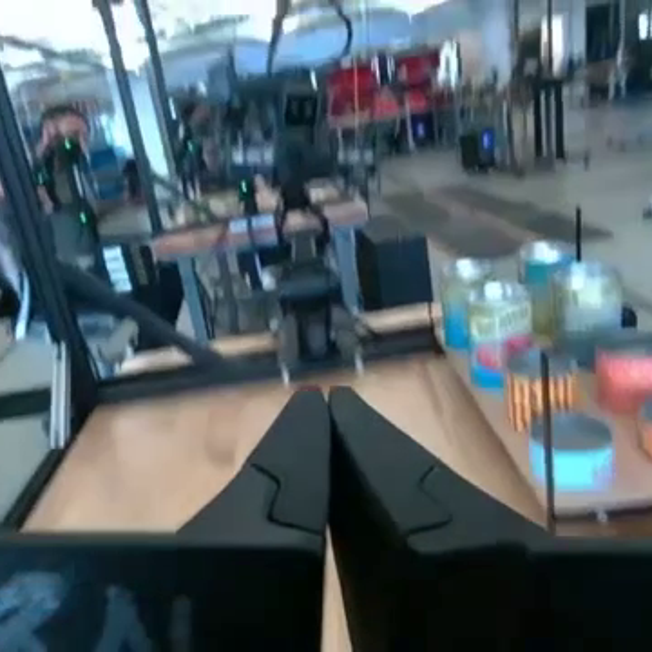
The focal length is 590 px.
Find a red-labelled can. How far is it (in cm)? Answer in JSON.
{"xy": [632, 355], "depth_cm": 52.4}
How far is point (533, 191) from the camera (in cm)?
478.5
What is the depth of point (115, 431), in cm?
80.7
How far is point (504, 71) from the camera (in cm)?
483.8
